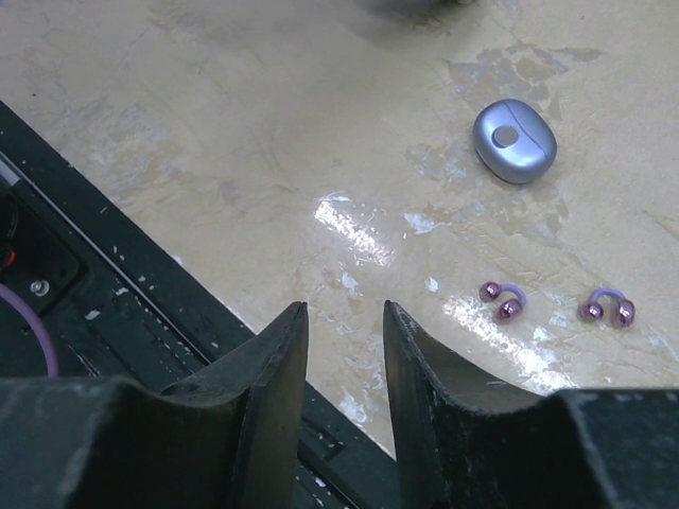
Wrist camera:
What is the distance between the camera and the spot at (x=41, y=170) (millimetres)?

Around 389 millimetres.

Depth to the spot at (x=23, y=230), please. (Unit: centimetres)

The spot at (x=23, y=230) sits about 35 centimetres away.

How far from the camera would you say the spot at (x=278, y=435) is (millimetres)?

88 millimetres from the camera.

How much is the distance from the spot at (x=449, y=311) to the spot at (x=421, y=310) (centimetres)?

Approximately 2 centimetres.

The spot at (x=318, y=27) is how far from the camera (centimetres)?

Depth: 38 centimetres.

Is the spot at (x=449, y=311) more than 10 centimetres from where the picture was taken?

Yes

